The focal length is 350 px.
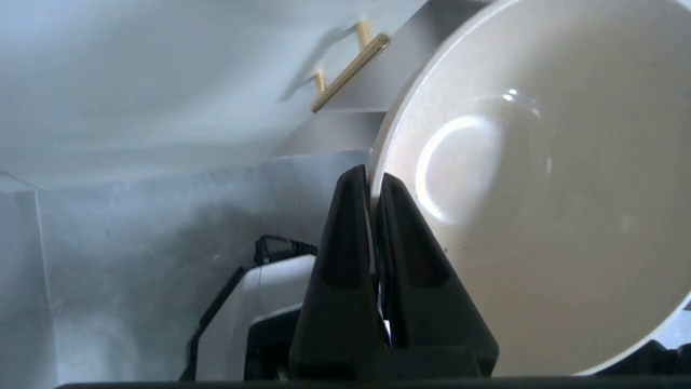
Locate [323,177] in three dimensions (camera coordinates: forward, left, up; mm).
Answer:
(956, 57, 57)

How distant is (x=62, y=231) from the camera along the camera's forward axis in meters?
0.693

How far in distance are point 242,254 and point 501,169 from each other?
0.773m

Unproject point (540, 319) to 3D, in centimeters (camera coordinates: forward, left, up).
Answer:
(16.4, -9.2, -5.6)

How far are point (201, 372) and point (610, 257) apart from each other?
2.110 ft

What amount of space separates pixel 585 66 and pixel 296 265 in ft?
2.013

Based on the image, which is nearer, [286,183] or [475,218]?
[475,218]

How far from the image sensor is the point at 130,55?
19.2cm

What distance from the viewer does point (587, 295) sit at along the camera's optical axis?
0.166 metres

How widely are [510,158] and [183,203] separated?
767mm

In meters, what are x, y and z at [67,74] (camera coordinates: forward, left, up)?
(0.197, 0.157, 0.071)

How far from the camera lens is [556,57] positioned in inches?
5.89

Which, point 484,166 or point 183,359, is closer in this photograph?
point 484,166

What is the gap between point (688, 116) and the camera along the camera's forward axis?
0.473 feet

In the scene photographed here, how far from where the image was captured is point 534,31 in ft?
0.452

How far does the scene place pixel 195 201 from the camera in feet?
2.652

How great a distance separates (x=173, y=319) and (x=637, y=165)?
86.8 cm

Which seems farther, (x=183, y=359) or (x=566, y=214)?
(x=183, y=359)

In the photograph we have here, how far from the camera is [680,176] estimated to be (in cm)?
15.2

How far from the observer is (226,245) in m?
0.841

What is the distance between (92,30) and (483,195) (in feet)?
0.667
